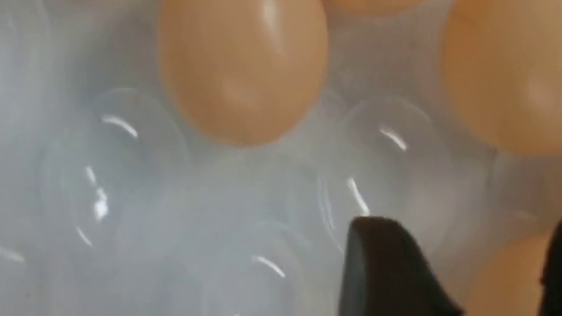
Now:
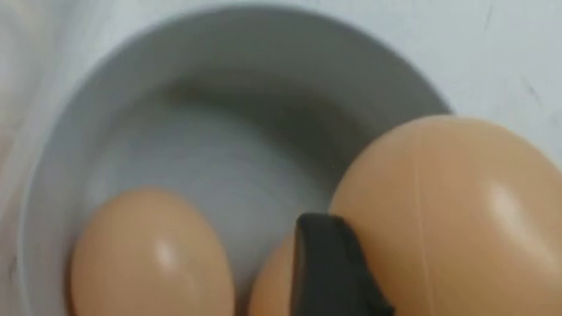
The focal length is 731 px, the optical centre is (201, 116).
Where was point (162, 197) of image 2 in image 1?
out of view
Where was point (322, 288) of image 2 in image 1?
on the gripper
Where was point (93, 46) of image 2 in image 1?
out of view
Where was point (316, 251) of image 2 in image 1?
on the gripper
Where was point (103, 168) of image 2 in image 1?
out of view
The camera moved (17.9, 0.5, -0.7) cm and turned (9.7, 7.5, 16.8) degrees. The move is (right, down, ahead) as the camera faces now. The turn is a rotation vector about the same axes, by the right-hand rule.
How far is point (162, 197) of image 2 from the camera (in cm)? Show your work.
Match in image 1: out of view, so can't triangulate
Depth by eye ~ 21.4 cm
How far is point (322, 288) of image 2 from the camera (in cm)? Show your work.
Match in image 1: it moves with the camera, so can't triangulate
Depth by eye ~ 8.8 cm
